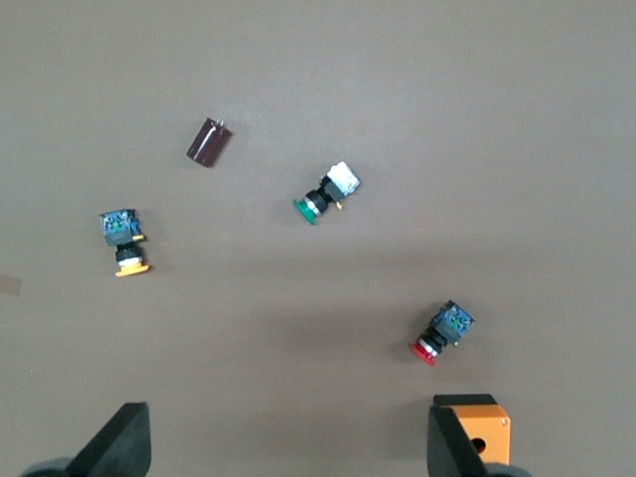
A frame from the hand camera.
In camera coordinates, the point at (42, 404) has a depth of sixty-three centimetres.
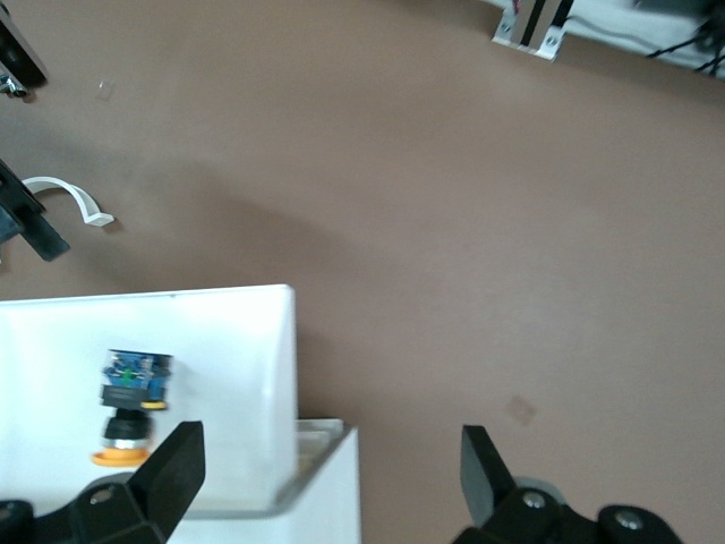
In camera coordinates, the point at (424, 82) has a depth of fifty-six centimetres.
